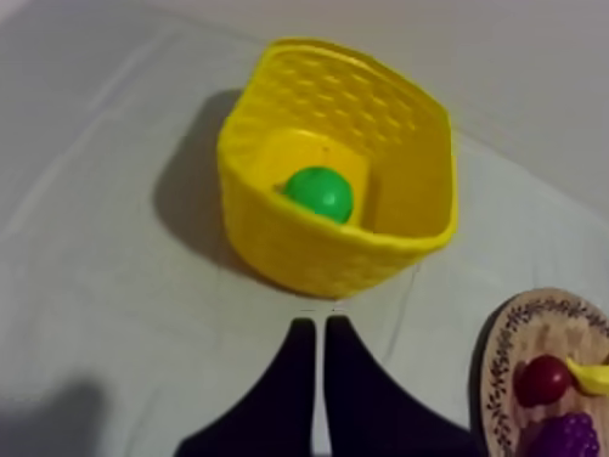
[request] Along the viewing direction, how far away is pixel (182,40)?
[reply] Measured from the camera, pixel (182,40) is 55.4 cm away.
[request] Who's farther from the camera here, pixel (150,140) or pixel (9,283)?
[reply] Of pixel (150,140) and pixel (9,283), the one sitting further away is pixel (150,140).
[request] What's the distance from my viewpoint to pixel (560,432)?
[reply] The range from the camera to pixel (560,432) is 34.8 cm.
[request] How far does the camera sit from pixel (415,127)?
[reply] In this image, the depth of pixel (415,127) is roughly 47.3 cm.
